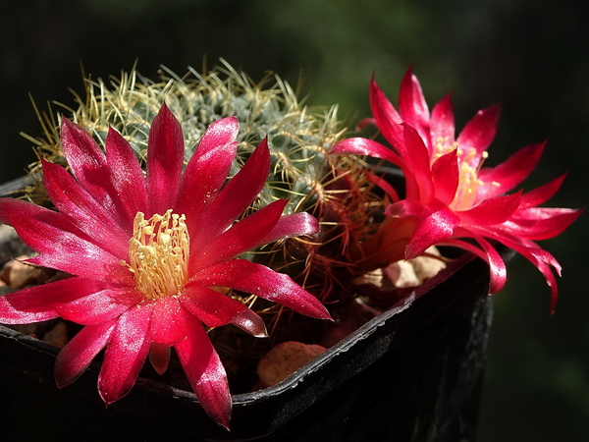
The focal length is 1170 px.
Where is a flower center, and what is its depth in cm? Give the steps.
Position in the image: (159, 254)
Endpoints: (159, 215), (159, 297)
Size in pixels = 297 - 215 = 82 px
Actual size ≈ 1.1 cm
Depth = focal length × actual size / size in pixels = 1170 × 1.1 / 82 = 15.7 cm
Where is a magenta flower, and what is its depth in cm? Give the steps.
Position in the image: (457, 187)
Endpoints: (369, 120), (560, 267)
Size in pixels = √((560 - 369)² + (267 - 120)²) = 241 px
Actual size ≈ 3.7 cm
Depth = focal length × actual size / size in pixels = 1170 × 3.7 / 241 = 18.0 cm
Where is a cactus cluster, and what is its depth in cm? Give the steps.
Position in the image: (256, 122)
Endpoints: (85, 81), (371, 213)
Size in pixels = √((371 - 85)² + (213 - 81)²) = 315 px
Actual size ≈ 5.0 cm
Depth = focal length × actual size / size in pixels = 1170 × 5.0 / 315 = 18.6 cm
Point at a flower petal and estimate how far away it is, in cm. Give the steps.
Position in the image: (263, 286)
Endpoints: (208, 267), (330, 316)
Size in pixels = √((330 - 208)² + (316 - 267)²) = 131 px
Actual size ≈ 1.7 cm
Depth = focal length × actual size / size in pixels = 1170 × 1.7 / 131 = 15.2 cm
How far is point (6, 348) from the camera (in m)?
0.16
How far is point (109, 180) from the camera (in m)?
0.16
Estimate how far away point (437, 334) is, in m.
0.18
